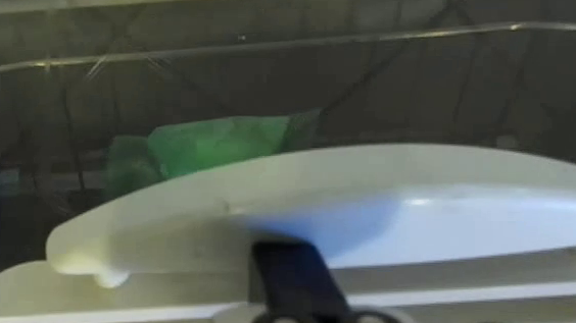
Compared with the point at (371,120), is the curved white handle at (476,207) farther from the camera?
No.
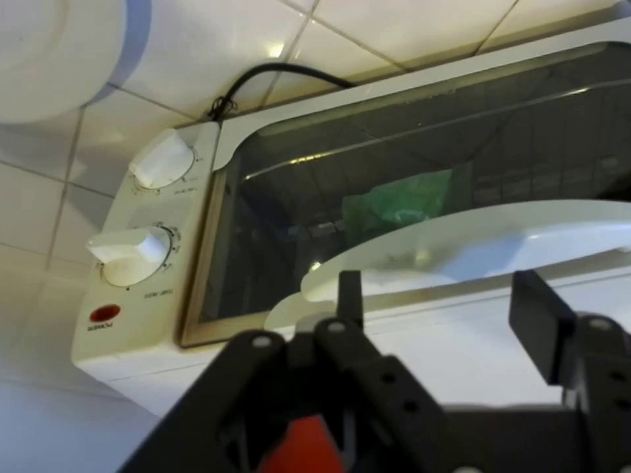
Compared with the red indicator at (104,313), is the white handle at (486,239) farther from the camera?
No.
